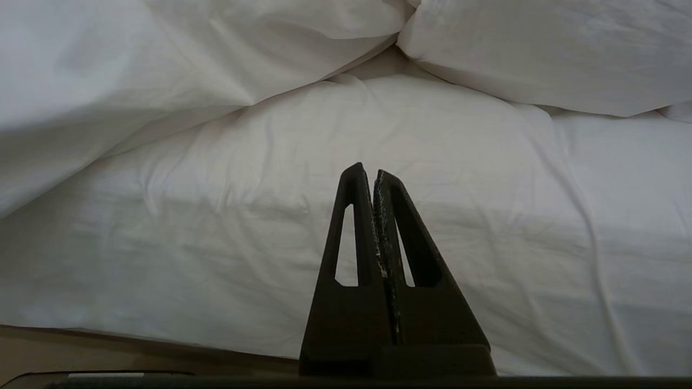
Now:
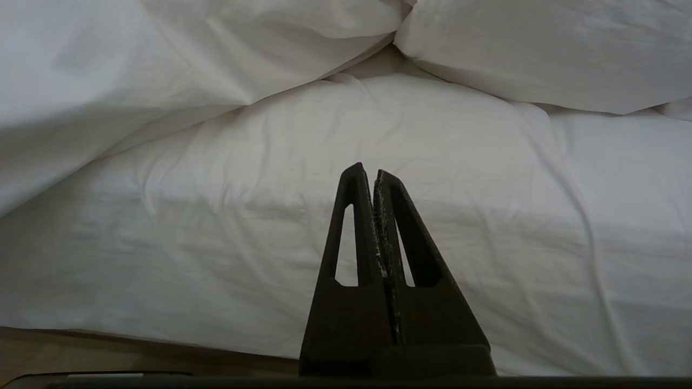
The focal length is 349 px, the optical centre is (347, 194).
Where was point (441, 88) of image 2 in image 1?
[443, 89]
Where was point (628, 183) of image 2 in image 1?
[630, 186]
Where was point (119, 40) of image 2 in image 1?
[122, 40]
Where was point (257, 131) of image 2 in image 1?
[259, 132]
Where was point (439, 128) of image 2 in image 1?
[441, 129]
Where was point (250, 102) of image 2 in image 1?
[252, 103]
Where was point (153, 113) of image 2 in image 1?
[156, 113]
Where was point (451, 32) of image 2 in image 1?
[454, 34]
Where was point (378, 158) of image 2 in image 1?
[379, 159]
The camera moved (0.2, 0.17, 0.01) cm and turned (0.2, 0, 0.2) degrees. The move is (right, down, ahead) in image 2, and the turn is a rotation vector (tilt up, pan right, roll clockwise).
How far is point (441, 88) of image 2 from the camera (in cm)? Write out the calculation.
Same point in image 1: (443, 89)
Lens distortion: small
Without the rotation = (443, 89) rotated by (-0.2, 0, -0.2) degrees = (443, 90)
Disparity in x = 443 - 441 = 2 px, too small to triangulate
Depth ≈ 30.7 cm
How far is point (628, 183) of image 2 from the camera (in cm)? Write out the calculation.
Same point in image 1: (630, 186)
Lens distortion: small
Without the rotation = (630, 186) rotated by (-0.2, 0, -0.2) degrees = (630, 186)
Disparity in y = 186 - 183 = 3 px, too small to triangulate
Depth ≈ 25.6 cm
